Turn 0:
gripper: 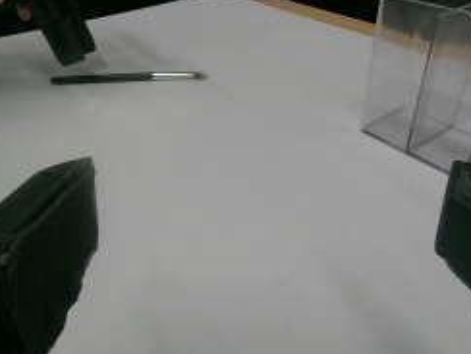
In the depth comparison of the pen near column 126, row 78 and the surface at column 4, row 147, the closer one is the surface at column 4, row 147.
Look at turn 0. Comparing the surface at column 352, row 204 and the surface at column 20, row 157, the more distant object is the surface at column 20, row 157.
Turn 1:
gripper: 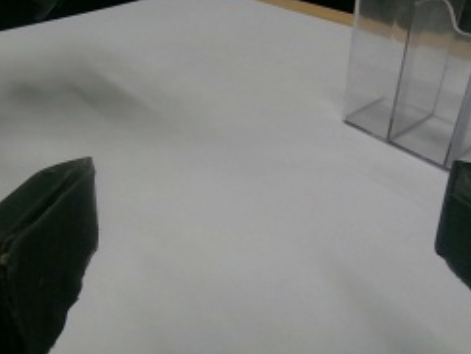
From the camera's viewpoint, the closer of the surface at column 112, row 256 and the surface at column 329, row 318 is the surface at column 329, row 318.
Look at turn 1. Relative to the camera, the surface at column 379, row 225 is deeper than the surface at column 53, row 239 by 15.9 cm.
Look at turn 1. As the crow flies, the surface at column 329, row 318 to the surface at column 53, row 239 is 14.7 cm.
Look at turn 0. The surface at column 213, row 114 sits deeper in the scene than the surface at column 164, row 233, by 10.9 cm.
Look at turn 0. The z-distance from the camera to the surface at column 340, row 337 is 18.8 cm.
